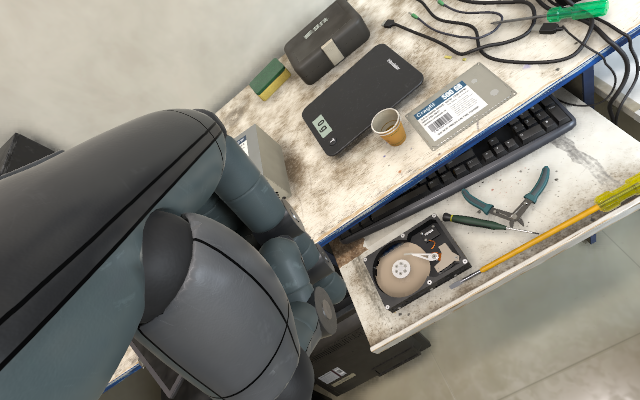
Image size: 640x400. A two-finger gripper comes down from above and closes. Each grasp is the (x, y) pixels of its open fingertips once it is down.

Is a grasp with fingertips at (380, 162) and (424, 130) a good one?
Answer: No

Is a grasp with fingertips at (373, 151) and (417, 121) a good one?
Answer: Yes

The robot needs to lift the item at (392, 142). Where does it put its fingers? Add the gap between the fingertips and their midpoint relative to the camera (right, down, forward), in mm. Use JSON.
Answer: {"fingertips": [[380, 150], [413, 127]], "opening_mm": 63, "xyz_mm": [126, -100, 615]}

